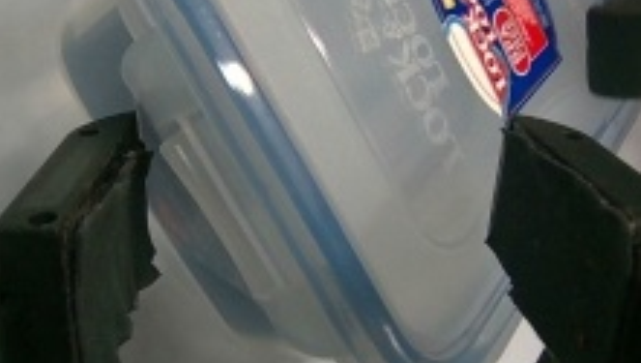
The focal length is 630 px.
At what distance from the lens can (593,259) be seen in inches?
2.93

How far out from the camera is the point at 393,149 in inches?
3.59

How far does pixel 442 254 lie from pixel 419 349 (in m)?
0.01

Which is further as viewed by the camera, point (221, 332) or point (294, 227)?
point (221, 332)

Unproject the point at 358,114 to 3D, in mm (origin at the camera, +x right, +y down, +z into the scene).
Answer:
(5, -9, 88)

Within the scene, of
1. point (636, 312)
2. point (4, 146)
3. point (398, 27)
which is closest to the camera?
point (636, 312)

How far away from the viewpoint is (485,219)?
10.1 cm

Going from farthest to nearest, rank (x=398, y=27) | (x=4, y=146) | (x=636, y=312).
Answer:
(x=4, y=146), (x=398, y=27), (x=636, y=312)

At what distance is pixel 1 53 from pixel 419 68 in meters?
0.09

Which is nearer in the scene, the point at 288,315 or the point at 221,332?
the point at 288,315

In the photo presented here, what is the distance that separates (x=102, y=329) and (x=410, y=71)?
5.7cm

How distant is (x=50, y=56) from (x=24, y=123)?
0.02 meters

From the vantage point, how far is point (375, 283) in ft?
0.27

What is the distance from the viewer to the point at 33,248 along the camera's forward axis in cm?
6.3

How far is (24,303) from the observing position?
2.55 inches

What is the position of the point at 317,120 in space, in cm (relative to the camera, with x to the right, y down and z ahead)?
(-0.1, -0.8, 8.3)

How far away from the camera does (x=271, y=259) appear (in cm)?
8.1

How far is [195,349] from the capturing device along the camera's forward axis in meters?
0.13

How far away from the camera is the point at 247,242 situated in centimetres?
8.2

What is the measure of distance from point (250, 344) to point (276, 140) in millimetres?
70

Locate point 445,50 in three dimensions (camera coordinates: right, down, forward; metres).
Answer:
(0.020, -0.021, 0.103)

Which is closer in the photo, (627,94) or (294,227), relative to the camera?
(294,227)
